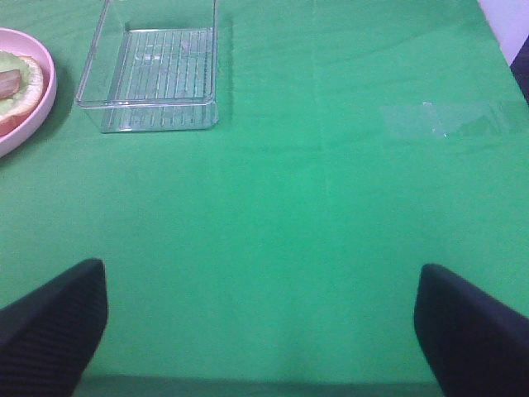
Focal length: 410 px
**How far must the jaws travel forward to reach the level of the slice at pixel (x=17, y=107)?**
32.7 cm.

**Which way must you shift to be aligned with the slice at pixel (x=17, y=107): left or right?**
Left.

